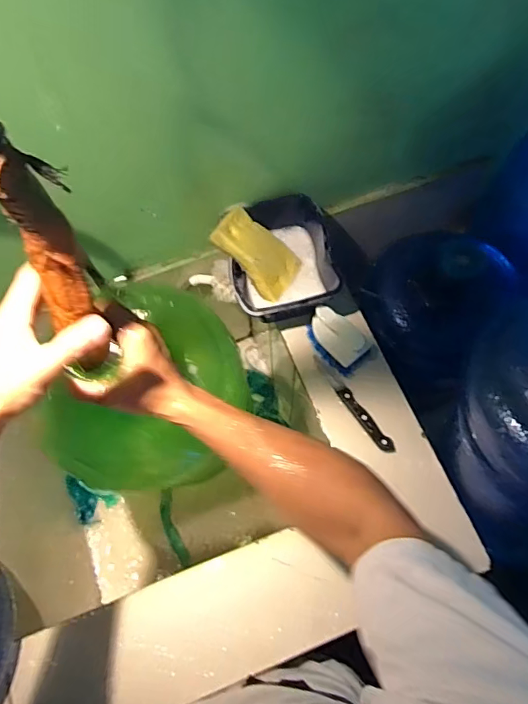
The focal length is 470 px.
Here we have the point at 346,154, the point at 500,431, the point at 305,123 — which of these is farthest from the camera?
the point at 346,154

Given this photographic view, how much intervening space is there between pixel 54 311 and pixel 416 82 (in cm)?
62.4

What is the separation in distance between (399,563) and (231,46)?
1.887ft

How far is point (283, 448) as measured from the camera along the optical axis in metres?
0.431

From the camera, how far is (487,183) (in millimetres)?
852

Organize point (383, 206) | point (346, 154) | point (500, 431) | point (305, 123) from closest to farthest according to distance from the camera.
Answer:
point (500, 431) < point (305, 123) < point (346, 154) < point (383, 206)

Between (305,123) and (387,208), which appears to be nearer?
(305,123)

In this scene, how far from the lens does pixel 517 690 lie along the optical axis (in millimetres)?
231

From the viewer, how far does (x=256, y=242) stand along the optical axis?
0.754 metres

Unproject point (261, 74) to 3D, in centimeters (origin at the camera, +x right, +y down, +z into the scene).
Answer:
(-0.3, -35.6, 60.7)

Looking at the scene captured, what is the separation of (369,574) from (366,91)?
64.5 centimetres

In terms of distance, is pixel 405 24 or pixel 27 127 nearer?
pixel 27 127

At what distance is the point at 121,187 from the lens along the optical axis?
0.676 m

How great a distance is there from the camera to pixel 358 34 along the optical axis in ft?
1.979

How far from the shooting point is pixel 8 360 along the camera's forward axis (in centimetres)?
37.5

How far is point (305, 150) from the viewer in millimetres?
747

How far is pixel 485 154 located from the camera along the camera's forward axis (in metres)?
0.833

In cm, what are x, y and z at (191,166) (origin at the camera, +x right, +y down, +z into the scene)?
(-10.6, -27.3, 69.6)

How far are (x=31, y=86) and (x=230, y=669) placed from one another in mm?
720

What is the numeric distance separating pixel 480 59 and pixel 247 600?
2.780 ft

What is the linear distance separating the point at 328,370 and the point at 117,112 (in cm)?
45.9

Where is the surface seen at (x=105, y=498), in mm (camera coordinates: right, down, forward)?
(-346, 318, 1029)

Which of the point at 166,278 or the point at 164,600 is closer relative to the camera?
the point at 164,600
